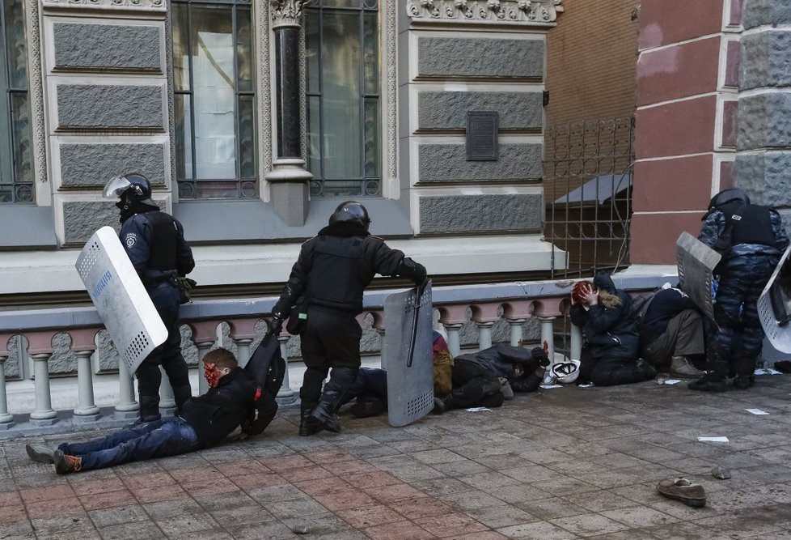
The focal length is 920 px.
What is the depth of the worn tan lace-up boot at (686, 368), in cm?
883.6
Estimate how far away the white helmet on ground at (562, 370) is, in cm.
879.7
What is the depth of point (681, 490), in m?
5.20
